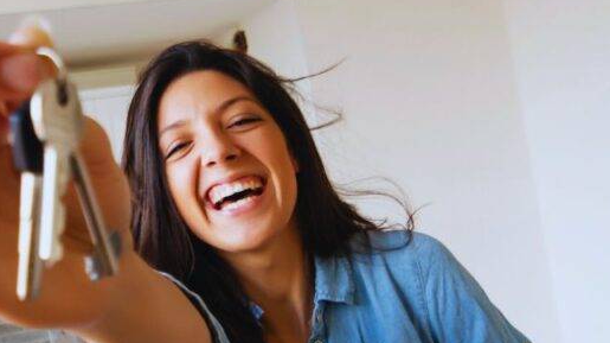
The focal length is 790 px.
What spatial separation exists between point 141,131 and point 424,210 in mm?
1998

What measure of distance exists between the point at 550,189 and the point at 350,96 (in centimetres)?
83

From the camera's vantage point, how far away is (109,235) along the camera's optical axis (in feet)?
1.59

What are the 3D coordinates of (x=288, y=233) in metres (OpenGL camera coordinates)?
(-0.02, -0.09, -1.12)

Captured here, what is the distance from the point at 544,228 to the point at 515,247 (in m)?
0.14

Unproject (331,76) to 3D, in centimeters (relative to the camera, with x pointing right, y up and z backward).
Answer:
(9, 33, -286)

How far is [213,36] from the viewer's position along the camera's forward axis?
3467mm

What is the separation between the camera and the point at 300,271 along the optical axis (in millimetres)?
1105

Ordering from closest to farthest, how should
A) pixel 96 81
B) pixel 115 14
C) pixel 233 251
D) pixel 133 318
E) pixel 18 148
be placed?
pixel 18 148
pixel 133 318
pixel 233 251
pixel 115 14
pixel 96 81

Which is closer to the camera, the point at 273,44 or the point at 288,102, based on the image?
the point at 288,102

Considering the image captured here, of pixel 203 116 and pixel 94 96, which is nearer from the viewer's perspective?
pixel 203 116

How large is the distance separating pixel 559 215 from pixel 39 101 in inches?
111

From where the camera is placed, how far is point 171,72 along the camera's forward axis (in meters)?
1.07

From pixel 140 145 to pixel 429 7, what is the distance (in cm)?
216

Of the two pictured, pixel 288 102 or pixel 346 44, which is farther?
pixel 346 44

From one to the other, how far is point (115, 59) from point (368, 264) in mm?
2811

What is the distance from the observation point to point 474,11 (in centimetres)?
308

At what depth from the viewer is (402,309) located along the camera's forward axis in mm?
1026

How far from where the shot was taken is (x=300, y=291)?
1094 millimetres

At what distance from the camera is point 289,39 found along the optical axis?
9.60 ft

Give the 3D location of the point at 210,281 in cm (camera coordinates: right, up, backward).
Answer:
(-13, -15, -105)

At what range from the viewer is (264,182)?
101 centimetres

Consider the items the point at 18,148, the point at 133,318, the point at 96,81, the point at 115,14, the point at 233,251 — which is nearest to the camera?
the point at 18,148
